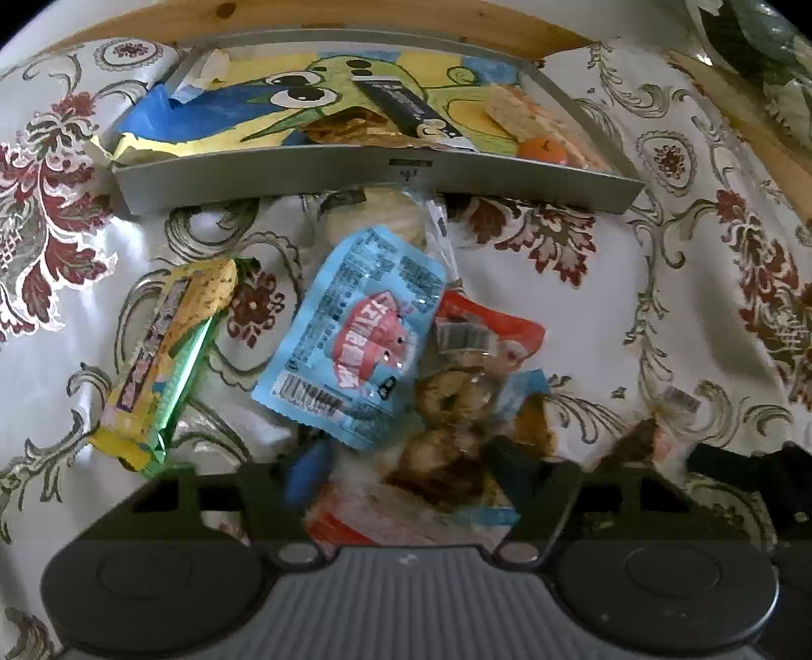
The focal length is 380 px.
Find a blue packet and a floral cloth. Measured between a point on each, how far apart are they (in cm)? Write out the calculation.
Blue packet: at (339, 374), depth ≈ 15.0 cm
Floral cloth: at (689, 292), depth ≈ 22.9 cm
Gap across the image ≈ 25.0 cm
Depth gap = 22.9 − 15.0 = 7.9 cm
Straight-line distance = √(gap across the image² + depth gap²) = √(25.0² + 7.9²) = 26.2 cm
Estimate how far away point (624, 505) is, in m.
0.071
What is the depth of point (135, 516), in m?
0.060
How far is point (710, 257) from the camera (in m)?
0.206
